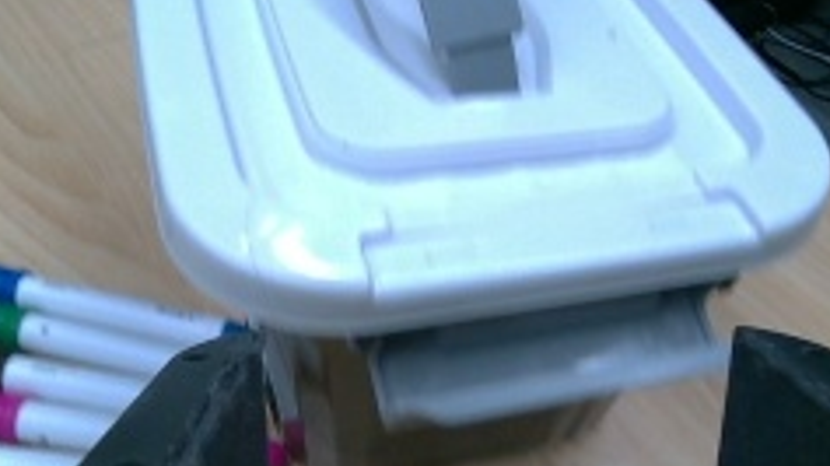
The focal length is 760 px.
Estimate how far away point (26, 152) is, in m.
0.356
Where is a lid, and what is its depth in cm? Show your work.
Position in the image: (474, 131)
Edges: (148, 120), (807, 120)
Size in the image = 807 - 148 = 659 px
Physical size ~ 16.5 cm
Depth = focal length * physical size / size in the image = 760 * 16.5 / 659 = 19.0 cm
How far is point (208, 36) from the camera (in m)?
0.197
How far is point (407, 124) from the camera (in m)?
0.178
